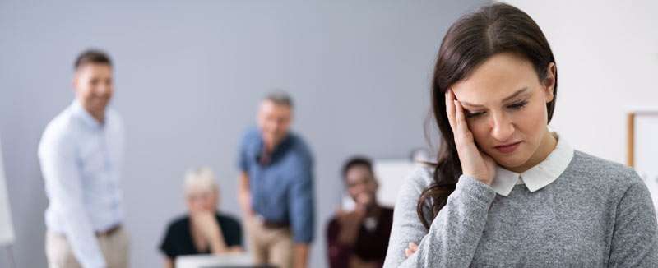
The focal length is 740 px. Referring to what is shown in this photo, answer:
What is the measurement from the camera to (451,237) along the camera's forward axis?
44.7 inches

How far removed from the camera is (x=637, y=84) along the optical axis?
7.91 feet

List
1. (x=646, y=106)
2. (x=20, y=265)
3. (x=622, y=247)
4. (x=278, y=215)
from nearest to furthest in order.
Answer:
(x=622, y=247), (x=646, y=106), (x=20, y=265), (x=278, y=215)

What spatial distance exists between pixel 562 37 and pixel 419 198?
6.31ft

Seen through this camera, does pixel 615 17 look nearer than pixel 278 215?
Yes

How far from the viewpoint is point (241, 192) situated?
4.54 metres

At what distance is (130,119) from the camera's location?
4.35 meters

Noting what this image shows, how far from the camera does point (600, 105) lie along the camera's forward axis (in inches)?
107

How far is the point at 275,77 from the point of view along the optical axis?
4.64 metres

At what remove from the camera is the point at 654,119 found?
240cm

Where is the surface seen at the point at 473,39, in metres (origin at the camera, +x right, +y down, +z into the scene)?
(0.22, -0.14, 1.13)

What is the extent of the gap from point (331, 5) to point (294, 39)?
1.04ft

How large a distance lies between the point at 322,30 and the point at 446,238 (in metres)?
3.64

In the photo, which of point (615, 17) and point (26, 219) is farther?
point (26, 219)

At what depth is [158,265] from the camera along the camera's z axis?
4.40m

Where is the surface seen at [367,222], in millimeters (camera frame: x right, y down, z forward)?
(235, 544, 4539)

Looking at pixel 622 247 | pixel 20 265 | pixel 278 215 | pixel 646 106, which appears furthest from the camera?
pixel 278 215

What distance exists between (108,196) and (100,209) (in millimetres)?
126

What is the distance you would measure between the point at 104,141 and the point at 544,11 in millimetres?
2321

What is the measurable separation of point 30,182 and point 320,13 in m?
2.03

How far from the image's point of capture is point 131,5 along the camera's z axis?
436 centimetres

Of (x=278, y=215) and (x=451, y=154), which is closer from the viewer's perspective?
(x=451, y=154)

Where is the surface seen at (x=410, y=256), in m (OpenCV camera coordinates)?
(0.13, 0.19, 1.16)
